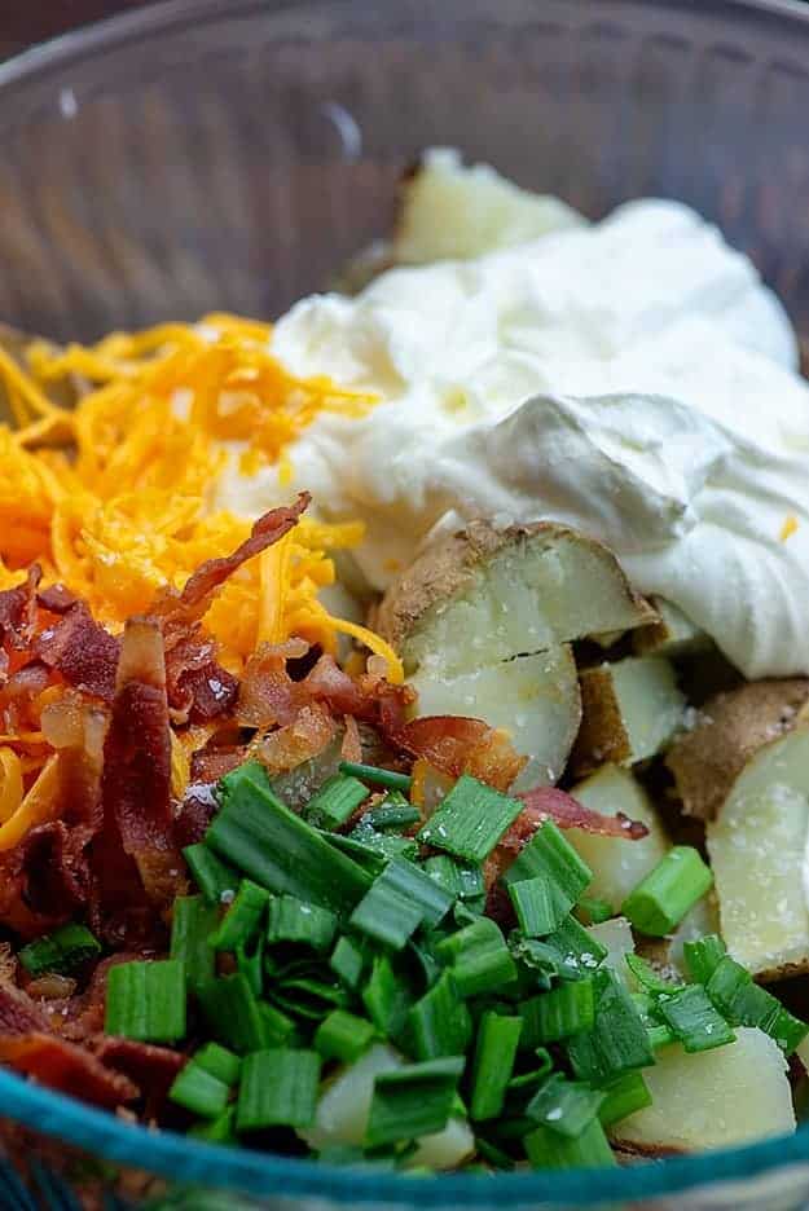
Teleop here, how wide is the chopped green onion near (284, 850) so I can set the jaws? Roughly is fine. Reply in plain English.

roughly 0.01 m

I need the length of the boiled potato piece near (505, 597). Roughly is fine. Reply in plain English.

It comes to about 0.04 m.

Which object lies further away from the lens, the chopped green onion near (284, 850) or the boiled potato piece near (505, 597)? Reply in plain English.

The boiled potato piece, it's more distant.

